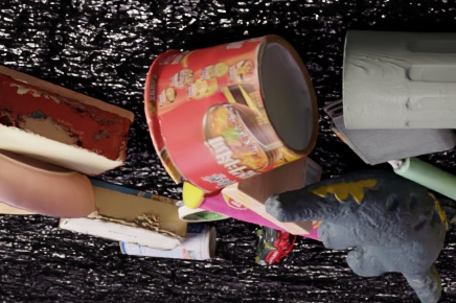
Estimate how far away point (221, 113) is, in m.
0.794
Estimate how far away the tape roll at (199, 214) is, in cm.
128.6
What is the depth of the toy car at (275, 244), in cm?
135.8
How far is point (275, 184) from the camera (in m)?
1.052
